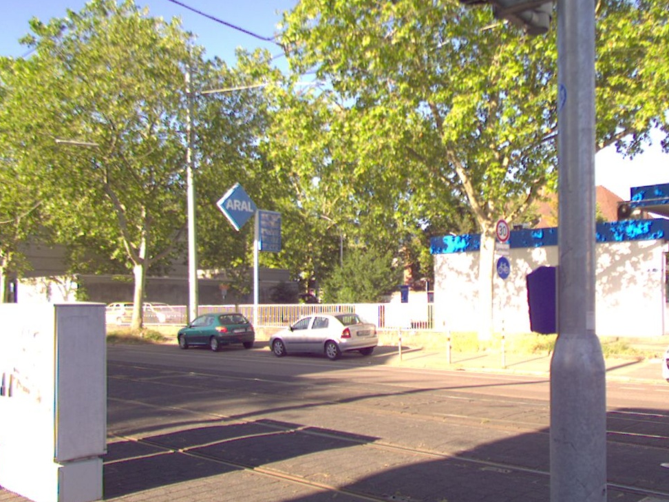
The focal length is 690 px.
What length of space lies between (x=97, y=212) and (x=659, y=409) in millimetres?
31574

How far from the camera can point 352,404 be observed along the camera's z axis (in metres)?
9.60

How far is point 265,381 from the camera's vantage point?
43.6ft

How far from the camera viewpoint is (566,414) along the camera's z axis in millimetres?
8372

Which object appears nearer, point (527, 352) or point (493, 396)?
point (493, 396)

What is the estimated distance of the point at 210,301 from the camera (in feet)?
176

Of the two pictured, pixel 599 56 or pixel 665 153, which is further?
pixel 665 153

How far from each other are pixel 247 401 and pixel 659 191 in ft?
56.5

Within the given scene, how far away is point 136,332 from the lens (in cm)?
3267

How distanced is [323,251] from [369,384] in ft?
167

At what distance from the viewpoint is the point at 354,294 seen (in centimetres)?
3308

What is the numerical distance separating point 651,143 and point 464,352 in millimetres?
8437

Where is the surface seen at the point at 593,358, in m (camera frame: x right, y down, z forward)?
(7.01, 2.81, 17.89)

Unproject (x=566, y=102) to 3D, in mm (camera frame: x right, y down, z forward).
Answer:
(650, -401, 1901)

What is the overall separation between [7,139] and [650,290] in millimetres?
24525

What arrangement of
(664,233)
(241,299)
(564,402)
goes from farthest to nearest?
1. (241,299)
2. (664,233)
3. (564,402)

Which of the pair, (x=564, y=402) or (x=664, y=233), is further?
(x=664, y=233)

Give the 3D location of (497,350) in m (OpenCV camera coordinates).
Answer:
(4.96, 2.92, 20.24)

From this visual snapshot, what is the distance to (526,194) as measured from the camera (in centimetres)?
2014

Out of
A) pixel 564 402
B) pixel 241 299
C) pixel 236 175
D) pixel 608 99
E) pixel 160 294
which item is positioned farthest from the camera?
pixel 241 299

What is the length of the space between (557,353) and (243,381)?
31.7 feet

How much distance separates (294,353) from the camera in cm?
2253

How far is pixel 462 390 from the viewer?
1117cm
